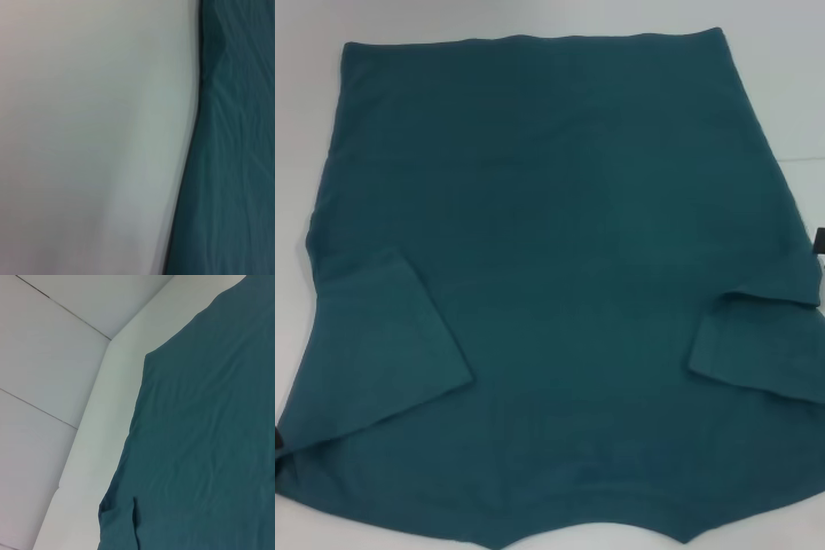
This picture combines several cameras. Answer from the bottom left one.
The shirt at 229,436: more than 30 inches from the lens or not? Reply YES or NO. NO
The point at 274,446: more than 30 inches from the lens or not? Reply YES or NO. NO
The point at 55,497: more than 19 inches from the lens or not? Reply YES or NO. YES
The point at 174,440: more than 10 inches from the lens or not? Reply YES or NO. YES
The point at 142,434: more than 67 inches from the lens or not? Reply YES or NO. NO
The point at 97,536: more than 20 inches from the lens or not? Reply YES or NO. YES
